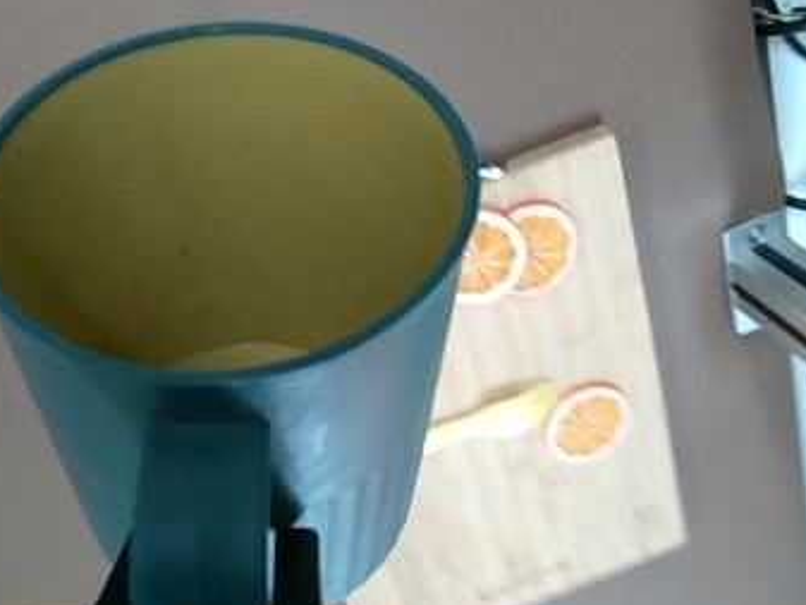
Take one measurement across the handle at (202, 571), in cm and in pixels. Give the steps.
Physical span: about 1.7 cm
Edges: (130, 572), (266, 571)
Span in pixels = sqrt((266 - 130)^2 + (572 - 571)^2) = 136 px
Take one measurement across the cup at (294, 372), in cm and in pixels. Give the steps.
Physical span: about 10.6 cm
Edges: (149, 37), (378, 566)
Span in pixels = sqrt((378 - 149)^2 + (566 - 37)^2) = 576 px
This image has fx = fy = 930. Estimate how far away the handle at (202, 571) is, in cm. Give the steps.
Distance = focal length * physical span / span in pixels = 930 * 1.7 / 136 = 11.6 cm
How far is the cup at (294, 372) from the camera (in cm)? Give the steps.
Distance = focal length * physical span / span in pixels = 930 * 10.6 / 576 = 17.1 cm
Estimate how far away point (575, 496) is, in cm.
61.7
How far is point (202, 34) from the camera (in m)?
0.167
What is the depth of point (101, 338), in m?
0.188
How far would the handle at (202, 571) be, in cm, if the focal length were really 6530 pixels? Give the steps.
Distance = focal length * physical span / span in pixels = 6530 * 1.7 / 136 = 81.6 cm
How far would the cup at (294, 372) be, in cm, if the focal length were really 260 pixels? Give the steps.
Distance = focal length * physical span / span in pixels = 260 * 10.6 / 576 = 4.8 cm
